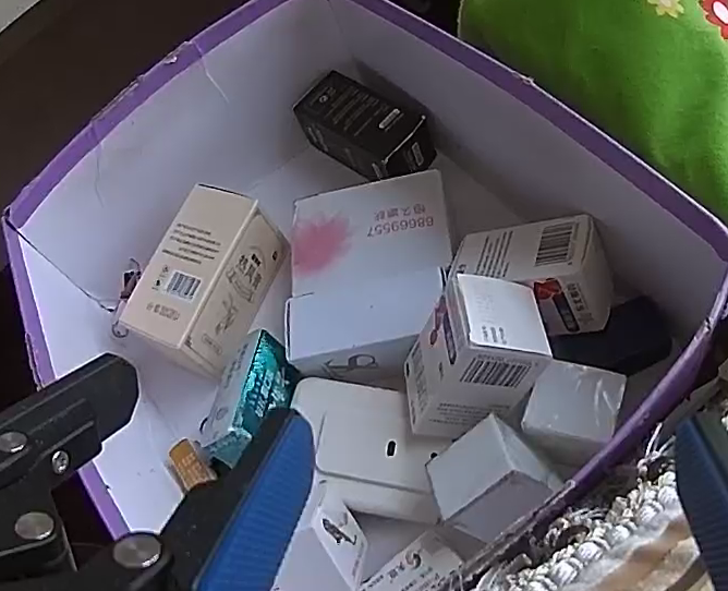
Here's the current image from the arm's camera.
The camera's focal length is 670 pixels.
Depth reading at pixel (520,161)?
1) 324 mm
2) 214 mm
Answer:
1)
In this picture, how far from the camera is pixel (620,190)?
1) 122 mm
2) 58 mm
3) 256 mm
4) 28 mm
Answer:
3)
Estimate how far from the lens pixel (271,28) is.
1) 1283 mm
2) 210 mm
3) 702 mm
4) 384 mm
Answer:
4)
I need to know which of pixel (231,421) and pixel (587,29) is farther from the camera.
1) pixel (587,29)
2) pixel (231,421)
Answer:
2)
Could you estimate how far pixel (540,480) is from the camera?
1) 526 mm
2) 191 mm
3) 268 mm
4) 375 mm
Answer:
3)
